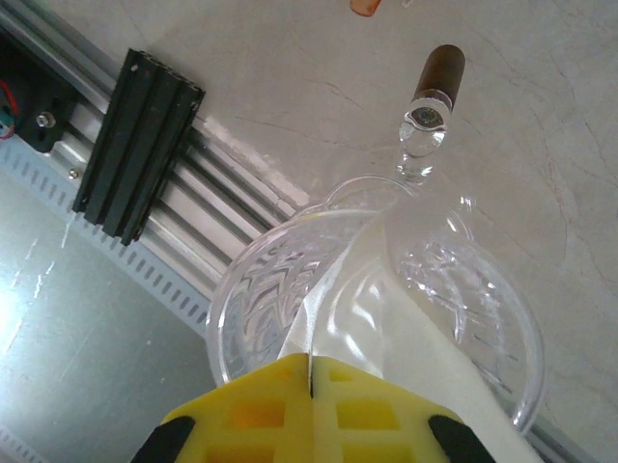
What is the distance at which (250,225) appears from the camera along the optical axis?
0.322m

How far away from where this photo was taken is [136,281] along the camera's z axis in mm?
371

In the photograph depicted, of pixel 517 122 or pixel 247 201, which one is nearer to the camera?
pixel 517 122

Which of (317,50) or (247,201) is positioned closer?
(317,50)

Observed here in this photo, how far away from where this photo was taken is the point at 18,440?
19.70 inches

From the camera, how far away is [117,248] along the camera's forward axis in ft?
1.192

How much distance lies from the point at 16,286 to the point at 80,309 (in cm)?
8.1

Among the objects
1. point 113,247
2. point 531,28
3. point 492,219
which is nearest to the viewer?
point 531,28

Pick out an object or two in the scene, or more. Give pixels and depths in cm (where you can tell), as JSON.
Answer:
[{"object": "clear glass dripper", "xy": [251, 289]}, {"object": "coffee filter", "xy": [406, 338]}, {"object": "aluminium rail", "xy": [222, 193], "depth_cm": 31.9}]

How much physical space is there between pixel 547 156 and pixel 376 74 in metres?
0.130

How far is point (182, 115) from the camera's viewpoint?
28.8cm

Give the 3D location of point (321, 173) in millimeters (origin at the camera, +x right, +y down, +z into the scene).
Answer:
(13, -46, 295)

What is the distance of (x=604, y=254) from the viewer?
0.266m

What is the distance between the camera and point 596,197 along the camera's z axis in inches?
10.06

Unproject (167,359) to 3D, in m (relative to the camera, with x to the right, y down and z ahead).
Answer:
(-0.143, 0.132, 0.393)

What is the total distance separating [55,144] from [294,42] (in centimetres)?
23.6

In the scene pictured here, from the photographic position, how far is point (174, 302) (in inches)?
14.48
